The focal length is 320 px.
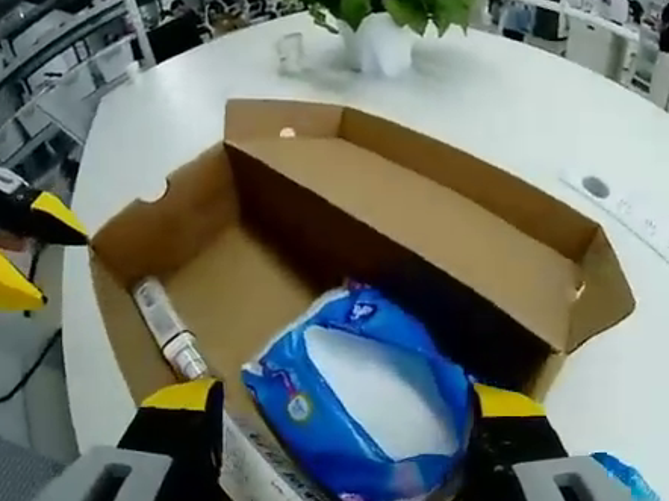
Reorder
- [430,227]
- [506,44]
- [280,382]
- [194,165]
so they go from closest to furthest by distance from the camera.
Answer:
[280,382] → [430,227] → [194,165] → [506,44]

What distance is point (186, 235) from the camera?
10.93 inches

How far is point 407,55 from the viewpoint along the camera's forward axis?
21.19 inches

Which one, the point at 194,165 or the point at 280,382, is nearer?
the point at 280,382

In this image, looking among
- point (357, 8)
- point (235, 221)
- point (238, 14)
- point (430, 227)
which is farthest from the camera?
point (238, 14)

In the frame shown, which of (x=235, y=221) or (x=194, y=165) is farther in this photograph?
(x=235, y=221)

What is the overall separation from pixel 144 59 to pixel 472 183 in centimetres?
209.7

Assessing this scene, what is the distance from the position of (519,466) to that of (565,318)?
0.117 metres

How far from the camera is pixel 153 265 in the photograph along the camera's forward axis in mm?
265

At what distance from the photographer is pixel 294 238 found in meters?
0.263

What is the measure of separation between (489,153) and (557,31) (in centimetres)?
396.5

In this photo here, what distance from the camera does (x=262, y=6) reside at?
445.2 cm

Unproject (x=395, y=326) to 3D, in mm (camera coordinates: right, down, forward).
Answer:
(32, 40, 162)

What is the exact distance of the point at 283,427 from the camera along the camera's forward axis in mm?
154

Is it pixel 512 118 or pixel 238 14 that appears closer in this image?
pixel 512 118

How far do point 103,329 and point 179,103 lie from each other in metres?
0.574

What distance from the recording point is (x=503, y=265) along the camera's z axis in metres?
0.169

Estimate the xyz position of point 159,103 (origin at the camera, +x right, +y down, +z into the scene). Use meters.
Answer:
(-0.452, -0.372, 0.672)

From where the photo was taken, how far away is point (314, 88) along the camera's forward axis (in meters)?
0.530

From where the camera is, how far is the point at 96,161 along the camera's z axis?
1.727 feet

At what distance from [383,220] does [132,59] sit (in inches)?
87.70

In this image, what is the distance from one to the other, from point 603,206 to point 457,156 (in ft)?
0.627

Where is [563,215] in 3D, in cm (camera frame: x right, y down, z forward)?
(18.9, -2.7, 21.5)
